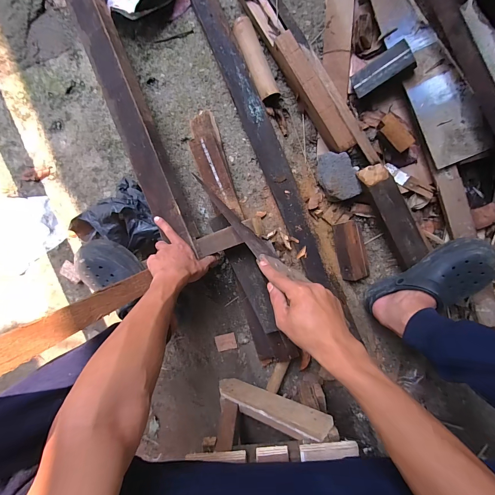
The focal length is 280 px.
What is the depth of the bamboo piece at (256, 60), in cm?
65.8
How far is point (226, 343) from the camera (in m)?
0.751
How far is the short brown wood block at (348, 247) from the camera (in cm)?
68.7
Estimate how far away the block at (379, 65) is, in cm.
59.7
